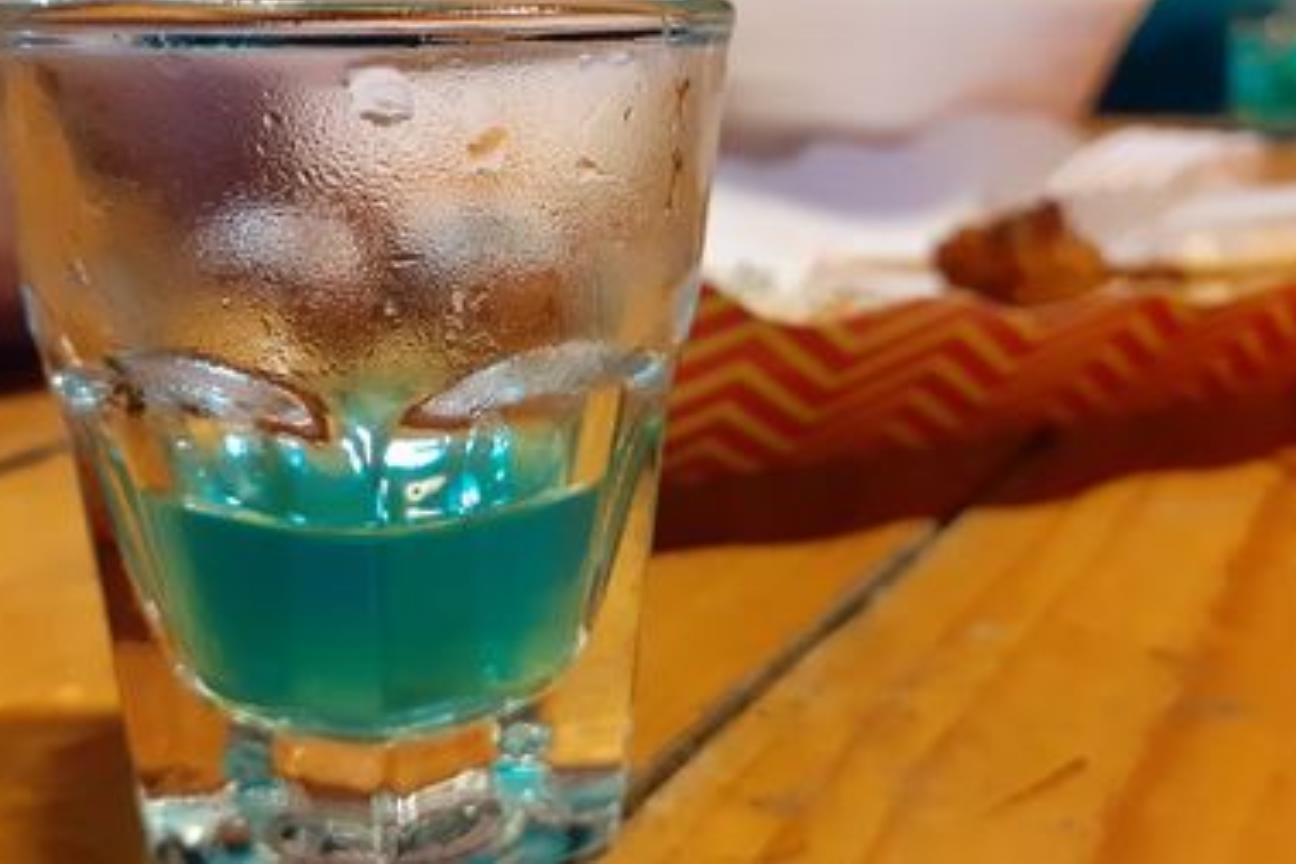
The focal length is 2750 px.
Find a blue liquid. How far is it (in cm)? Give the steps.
Pixel: (368, 560)
Edges: (128, 560), (601, 567)
Span in pixels = √((601 - 128)² + (567 - 560)²) = 473 px
Actual span ≈ 3.3 cm
Depth = focal length × actual span / span in pixels = 2750 × 3.3 / 473 = 19.2 cm
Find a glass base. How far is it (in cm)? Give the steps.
Pixel: (389, 807)
Edges: (145, 814), (622, 800)
Span in pixels = √((622 - 145)² + (814 - 800)²) = 477 px
Actual span ≈ 3.3 cm
Depth = focal length × actual span / span in pixels = 2750 × 3.3 / 477 = 19.0 cm
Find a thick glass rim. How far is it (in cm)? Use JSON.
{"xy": [341, 18], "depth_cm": 17.5}
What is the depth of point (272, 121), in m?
0.177
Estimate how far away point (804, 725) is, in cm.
21.1
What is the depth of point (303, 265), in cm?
18.1
